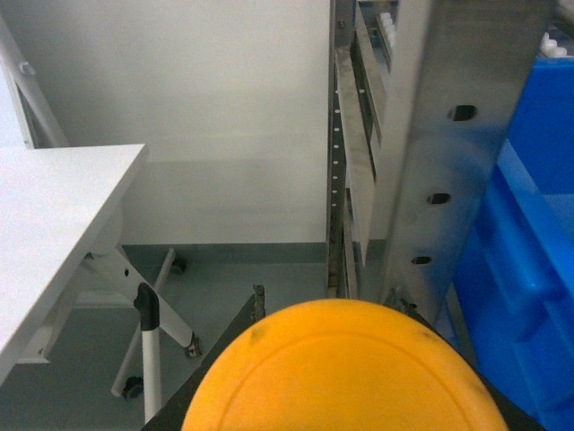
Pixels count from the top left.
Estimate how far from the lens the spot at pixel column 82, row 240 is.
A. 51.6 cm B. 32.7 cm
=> A.
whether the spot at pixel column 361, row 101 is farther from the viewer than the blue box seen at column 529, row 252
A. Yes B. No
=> A.
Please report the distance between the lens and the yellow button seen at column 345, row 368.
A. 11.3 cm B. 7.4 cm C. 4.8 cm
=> B.
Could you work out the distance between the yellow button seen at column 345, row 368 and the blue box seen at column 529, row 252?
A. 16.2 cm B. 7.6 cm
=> A.
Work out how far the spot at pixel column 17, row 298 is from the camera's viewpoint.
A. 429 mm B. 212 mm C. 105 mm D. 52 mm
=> A.
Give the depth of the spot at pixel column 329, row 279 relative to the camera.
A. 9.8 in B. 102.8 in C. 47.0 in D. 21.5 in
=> C.
